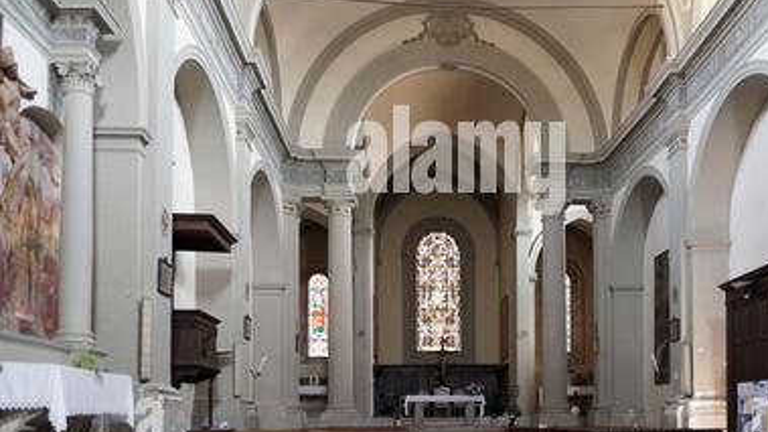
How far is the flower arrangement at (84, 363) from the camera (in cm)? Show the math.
Edges: (71, 356), (101, 365)
Real size ≈ 22.9 cm
Size in pixels = sqrt((101 - 71)^2 + (365 - 356)^2) = 31 px
Focal length ≈ 1310 px
Depth = focal length * real size / size in pixels = 1310 * 22.9 / 31 = 967.7 cm
